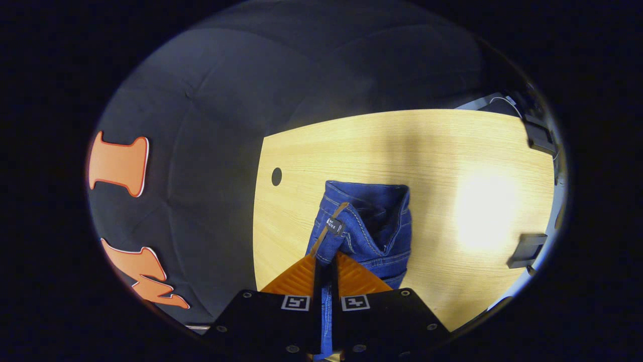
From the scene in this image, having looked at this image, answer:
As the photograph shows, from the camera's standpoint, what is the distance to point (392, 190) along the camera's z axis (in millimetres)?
213

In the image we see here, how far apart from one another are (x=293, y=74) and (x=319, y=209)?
1.529 ft

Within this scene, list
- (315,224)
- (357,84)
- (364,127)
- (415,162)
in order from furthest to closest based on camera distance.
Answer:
(357,84) > (315,224) > (364,127) > (415,162)

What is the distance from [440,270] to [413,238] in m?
0.08

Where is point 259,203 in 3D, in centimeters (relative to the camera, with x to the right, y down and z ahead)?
(-20.0, 6.5, 47.8)

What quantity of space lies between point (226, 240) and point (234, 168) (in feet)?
0.85

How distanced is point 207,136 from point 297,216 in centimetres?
35.0

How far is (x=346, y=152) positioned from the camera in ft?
0.92

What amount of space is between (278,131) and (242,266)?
57.5 centimetres

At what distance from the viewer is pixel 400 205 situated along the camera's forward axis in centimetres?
19.7

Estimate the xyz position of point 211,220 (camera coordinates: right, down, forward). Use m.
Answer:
(-0.322, 0.117, 0.372)

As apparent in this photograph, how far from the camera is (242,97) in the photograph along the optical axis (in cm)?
38.2

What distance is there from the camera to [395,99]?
17.99 inches

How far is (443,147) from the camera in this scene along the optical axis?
0.17m

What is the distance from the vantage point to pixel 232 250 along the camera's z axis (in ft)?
1.41

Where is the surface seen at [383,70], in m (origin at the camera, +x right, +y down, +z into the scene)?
(0.216, -0.468, 0.404)

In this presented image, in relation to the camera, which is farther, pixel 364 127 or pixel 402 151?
pixel 364 127

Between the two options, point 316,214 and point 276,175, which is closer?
point 316,214

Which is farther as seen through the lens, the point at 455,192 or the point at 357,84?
the point at 357,84

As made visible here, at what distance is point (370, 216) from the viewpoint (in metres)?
0.22

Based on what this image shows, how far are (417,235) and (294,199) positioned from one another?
0.27 meters

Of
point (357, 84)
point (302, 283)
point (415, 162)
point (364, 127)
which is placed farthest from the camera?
point (357, 84)

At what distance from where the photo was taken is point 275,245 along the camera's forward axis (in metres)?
0.40
